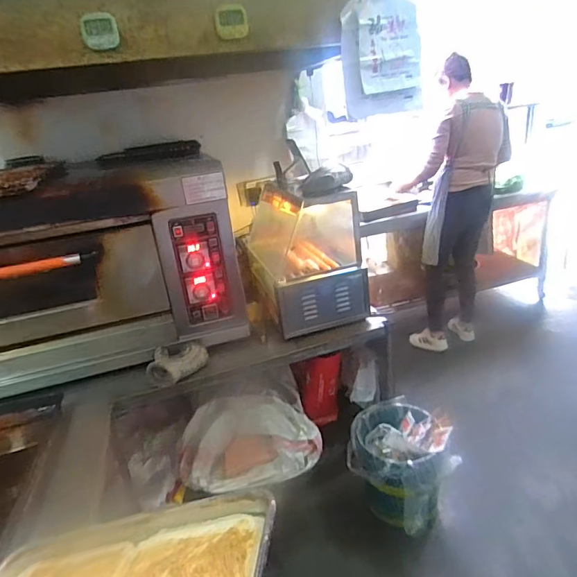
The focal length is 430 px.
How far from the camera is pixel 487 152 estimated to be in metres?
2.190

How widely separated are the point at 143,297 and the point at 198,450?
0.636 metres

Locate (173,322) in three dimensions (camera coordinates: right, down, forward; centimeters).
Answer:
(-39.4, 11.8, 148.7)

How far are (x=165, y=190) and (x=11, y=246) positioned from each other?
1.570 feet

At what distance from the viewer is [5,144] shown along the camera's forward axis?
6.264ft

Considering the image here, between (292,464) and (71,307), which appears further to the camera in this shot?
(292,464)

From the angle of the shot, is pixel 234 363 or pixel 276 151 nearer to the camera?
pixel 234 363

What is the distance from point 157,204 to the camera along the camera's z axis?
1305 millimetres

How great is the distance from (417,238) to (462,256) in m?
0.288

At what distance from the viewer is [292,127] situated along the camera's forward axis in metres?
2.152

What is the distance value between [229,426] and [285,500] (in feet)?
1.115

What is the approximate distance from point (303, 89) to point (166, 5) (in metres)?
1.079

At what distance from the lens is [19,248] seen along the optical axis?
4.217 ft

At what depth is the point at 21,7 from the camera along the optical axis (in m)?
1.014

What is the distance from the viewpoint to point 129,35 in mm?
1084

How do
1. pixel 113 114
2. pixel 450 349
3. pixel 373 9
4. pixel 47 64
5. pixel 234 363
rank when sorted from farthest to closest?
1. pixel 450 349
2. pixel 113 114
3. pixel 234 363
4. pixel 373 9
5. pixel 47 64

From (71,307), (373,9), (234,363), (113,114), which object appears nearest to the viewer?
(373,9)

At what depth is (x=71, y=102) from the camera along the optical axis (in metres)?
1.953

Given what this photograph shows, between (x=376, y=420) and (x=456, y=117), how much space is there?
57.79 inches

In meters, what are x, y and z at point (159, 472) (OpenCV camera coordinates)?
(-0.490, 0.701, 1.648)

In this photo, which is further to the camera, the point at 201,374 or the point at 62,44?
the point at 201,374

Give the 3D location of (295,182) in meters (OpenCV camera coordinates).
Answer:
(0.026, -0.421, 1.722)

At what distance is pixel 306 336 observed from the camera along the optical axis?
5.257 feet
